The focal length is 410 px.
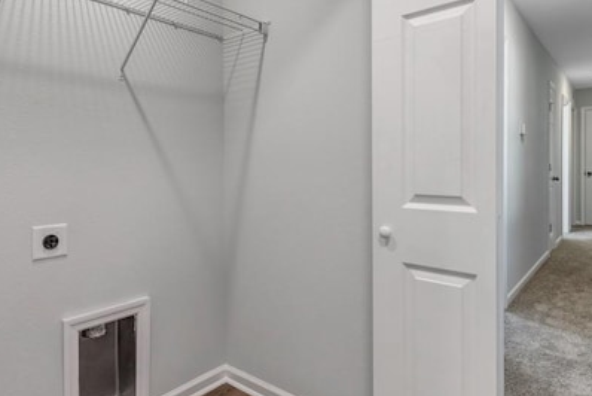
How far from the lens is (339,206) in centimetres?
184

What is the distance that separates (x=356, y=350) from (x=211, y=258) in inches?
34.4

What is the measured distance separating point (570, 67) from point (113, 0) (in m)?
6.52

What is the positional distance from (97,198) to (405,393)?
1.40m

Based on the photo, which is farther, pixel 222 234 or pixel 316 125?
pixel 222 234

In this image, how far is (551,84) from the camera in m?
5.29

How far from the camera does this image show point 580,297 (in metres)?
3.92

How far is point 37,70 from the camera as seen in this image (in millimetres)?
1491

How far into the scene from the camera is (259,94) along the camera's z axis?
2071mm

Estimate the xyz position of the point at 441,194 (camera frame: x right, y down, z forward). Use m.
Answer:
(0.46, -0.02, 1.36)

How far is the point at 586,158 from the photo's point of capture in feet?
26.4

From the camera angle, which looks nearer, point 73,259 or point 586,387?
point 73,259

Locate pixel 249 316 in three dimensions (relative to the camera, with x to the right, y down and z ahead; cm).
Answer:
(-25, 62, 221)

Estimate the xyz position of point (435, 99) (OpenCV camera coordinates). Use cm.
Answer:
(44, -32, 135)

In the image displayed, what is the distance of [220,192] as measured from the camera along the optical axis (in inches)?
89.1

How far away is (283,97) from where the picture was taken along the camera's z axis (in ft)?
6.50

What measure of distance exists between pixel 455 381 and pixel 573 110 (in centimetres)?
816

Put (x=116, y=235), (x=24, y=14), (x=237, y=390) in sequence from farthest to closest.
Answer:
(x=237, y=390), (x=116, y=235), (x=24, y=14)

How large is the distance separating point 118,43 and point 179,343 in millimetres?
1453

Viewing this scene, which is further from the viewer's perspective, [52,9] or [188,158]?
[188,158]

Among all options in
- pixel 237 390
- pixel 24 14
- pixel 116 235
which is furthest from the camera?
pixel 237 390

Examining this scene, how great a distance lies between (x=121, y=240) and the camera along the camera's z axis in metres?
1.80

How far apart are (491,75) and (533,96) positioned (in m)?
3.65
